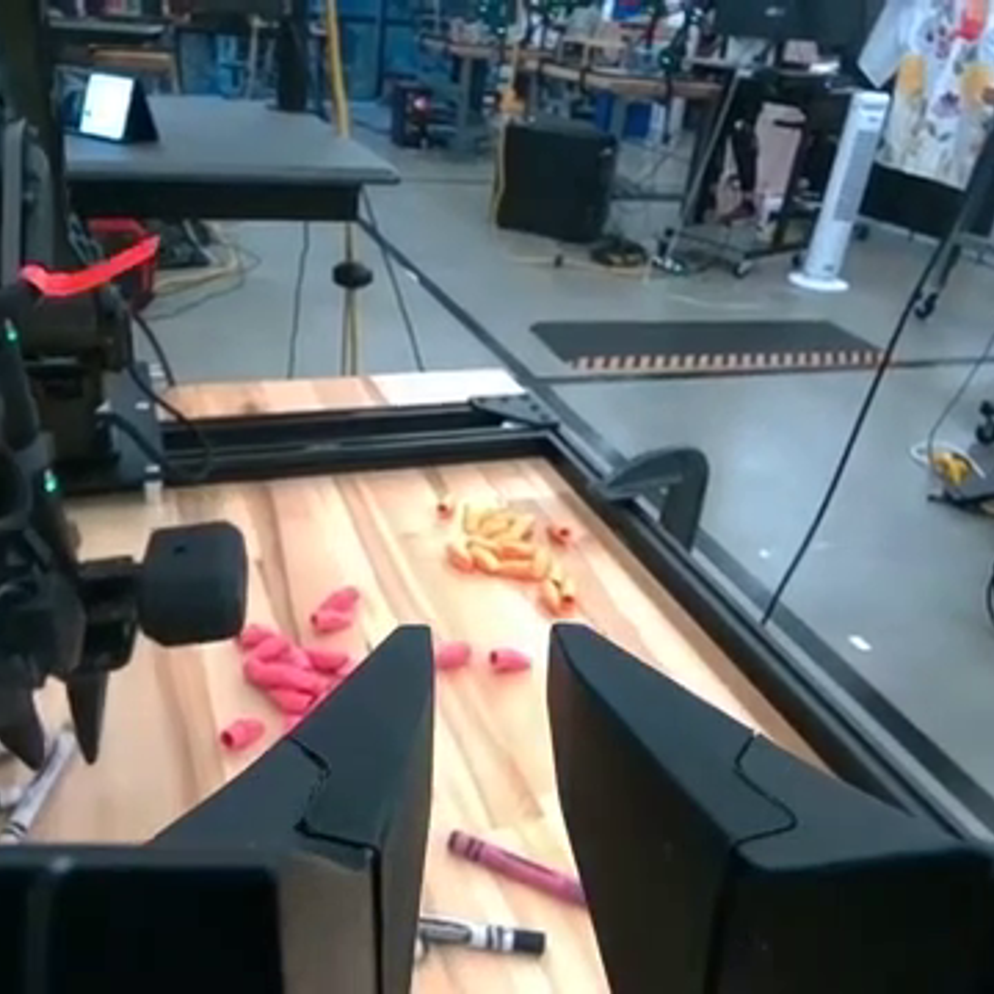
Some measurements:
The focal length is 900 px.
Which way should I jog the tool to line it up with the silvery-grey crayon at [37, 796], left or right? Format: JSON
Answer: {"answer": "left"}
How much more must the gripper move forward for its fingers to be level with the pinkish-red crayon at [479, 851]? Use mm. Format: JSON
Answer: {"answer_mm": 214}
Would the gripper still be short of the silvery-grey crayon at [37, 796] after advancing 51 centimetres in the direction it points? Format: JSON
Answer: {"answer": false}
